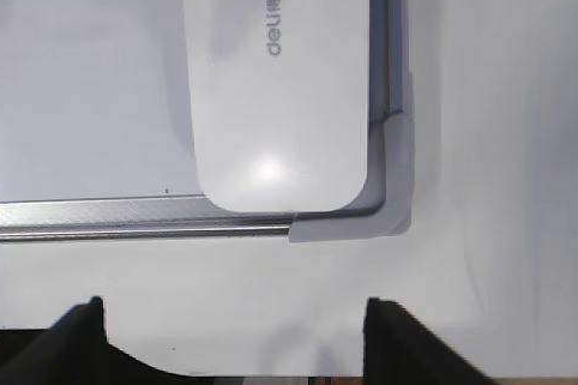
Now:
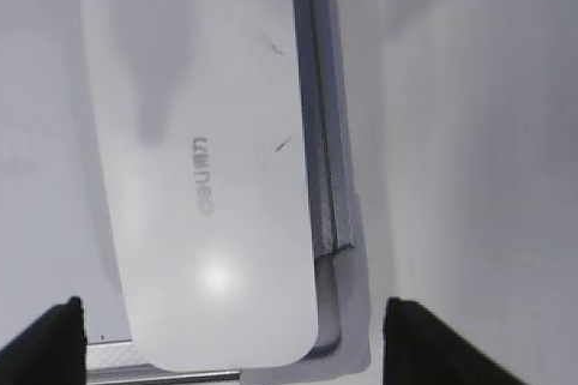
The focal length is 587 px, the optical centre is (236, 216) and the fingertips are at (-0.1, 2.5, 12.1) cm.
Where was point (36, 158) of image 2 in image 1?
[121, 19]
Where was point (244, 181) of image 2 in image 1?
[311, 26]
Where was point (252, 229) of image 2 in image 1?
[315, 73]
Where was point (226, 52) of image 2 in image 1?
out of view
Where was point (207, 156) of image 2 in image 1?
[279, 0]
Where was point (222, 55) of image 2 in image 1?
out of view
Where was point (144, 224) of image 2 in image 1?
[218, 64]
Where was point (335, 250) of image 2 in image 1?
[386, 115]
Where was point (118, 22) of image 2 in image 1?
out of view
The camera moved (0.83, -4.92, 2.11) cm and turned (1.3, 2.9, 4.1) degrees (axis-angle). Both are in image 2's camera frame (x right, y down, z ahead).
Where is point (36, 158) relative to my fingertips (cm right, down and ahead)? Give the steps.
Match in image 1: (121, 19)
Lens distortion: small
With the camera's turn undone = (121, 19) rotated by (-1.3, -2.9, -4.1) degrees = (77, 41)
Parallax in y = 41 - 158 = -117 px
Pixels from centre = 41 - 216 = -175 px
Depth = (focal length * move down - pixels from centre * move ahead) / parallax = (587 * (-4.92) - (-175) * 2.11) / (-117) = (-2888.04 - (-369.25)) / (-117) = -2518.79 / (-117) = 21.5 cm
Right of the camera = (x - centre x) * depth / focal length = (36 - 236) * 21.5 / 587 = -7.3 cm
Down from the camera = (y - centre y) * depth / focal length = (158 - 216) * 21.5 / 587 = -2.1 cm
From the fingertips = (right, down, depth) - fingertips = (-7.3, -2.1, 21.5) - (-0.1, 2.5, 12.1) = (-7.2, -4.6, 9.4) cm
Between the fingers? no
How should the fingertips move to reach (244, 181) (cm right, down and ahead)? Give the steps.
Match in image 1: (311, 26)
Lens distortion: small
With the camera's turn undone = (311, 26) rotated by (-1.3, -2.9, -4.1) degrees = (267, 38)
Parallax in y = 38 - 181 = -143 px
Pixels from centre = 38 - 216 = -178 px
Depth = (focal length * move down - pixels from centre * move ahead) / parallax = (587 * (-4.92) - (-178) * 2.11) / (-143) = (-2888.04 - (-375.58)) / (-143) = -2512.46 / (-143) = 17.6 cm
Right of the camera = (x - centre x) * depth / focal length = (244 - 236) * 17.6 / 587 = 0.2 cm
Down from the camera = (y - centre y) * depth / focal length = (181 - 216) * 17.6 / 587 = -1.0 cm
From the fingertips = (right, down, depth) - fingertips = (0.2, -1.0, 17.6) - (-0.1, 2.5, 12.1) = (0.3, -3.5, 5.5) cm
Between the fingers? no
